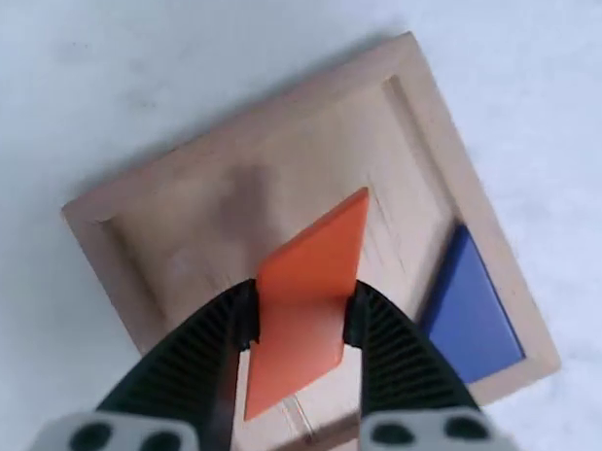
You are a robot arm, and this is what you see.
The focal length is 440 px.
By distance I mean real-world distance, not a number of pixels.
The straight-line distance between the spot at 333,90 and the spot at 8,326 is 0.126 meters.
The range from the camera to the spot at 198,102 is 0.133 meters.
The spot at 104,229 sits 0.137 meters from the camera.
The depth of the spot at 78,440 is 0.070 meters.
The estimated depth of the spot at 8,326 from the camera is 0.141 meters.
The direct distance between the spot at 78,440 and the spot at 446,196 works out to 0.117 meters.
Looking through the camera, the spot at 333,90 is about 0.135 meters away.
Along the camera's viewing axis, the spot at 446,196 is 0.141 meters out.
